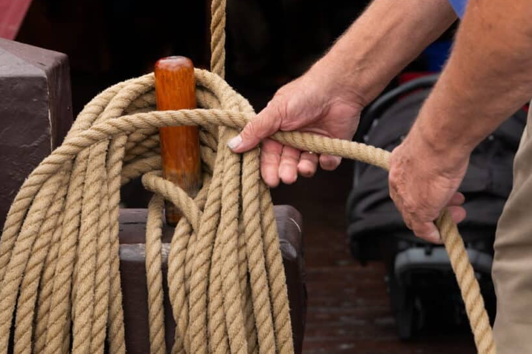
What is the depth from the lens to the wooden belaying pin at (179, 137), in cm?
233.8
